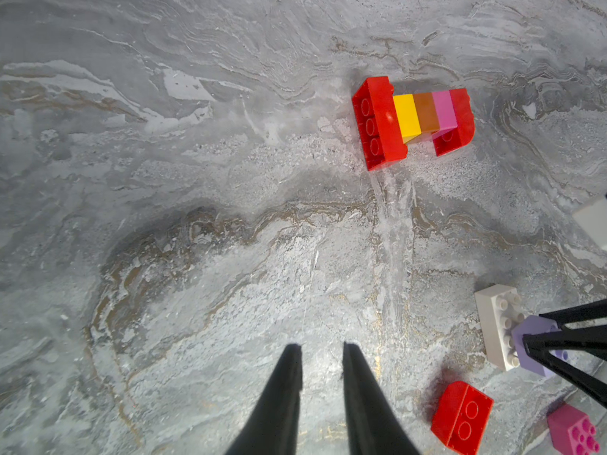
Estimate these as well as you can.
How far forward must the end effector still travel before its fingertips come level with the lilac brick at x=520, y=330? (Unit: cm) 9.7 centimeters.
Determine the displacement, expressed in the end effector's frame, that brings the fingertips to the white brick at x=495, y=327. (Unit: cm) 15.9 centimeters to the right / 10.4 centimeters down / 10.3 centimeters forward.
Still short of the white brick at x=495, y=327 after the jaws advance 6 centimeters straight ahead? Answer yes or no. Yes.
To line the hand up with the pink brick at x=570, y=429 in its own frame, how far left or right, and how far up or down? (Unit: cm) 23.9 centimeters to the right / 19.6 centimeters down.
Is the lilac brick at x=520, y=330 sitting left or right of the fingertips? Right.
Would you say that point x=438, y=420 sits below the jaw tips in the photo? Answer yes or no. Yes.
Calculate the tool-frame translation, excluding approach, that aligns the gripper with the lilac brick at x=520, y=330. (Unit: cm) 17.6 centimeters to the right / 10.0 centimeters down.
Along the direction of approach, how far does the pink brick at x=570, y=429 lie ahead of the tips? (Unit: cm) 6.9 centimeters.
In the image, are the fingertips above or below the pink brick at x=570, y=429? Above.
